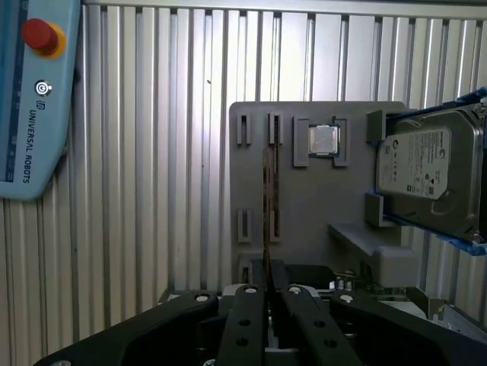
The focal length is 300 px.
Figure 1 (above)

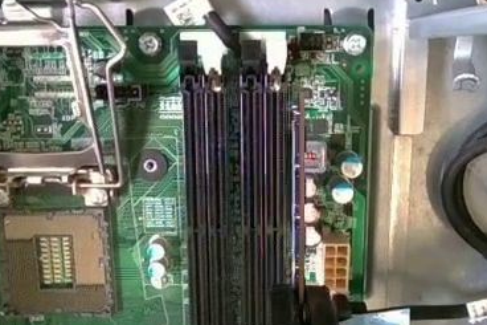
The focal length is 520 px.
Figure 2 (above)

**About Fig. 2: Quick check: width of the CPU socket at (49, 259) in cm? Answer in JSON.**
{"answer_cm": 4.2}

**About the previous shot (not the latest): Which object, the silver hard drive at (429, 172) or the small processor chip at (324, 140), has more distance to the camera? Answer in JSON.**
{"answer": "small processor chip"}

